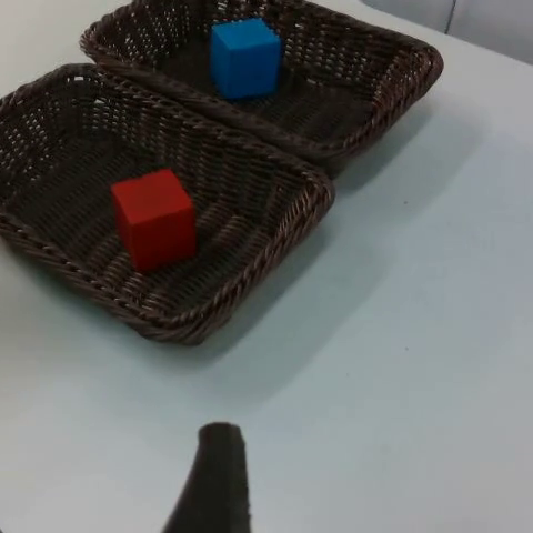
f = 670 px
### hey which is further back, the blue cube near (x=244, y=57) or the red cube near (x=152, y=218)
The blue cube

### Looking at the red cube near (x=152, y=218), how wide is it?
2.3 in

